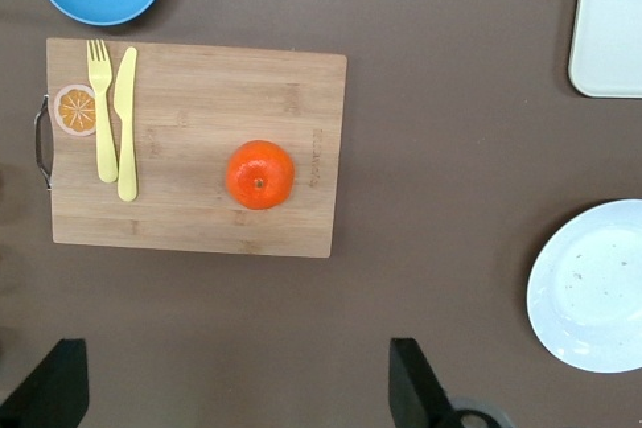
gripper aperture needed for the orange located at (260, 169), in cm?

7.1 centimeters.

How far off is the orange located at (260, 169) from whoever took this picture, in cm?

52.7 centimeters.

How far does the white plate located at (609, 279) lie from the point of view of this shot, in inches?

24.5 inches.

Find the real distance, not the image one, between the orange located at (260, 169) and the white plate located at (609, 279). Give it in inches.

18.0 inches.

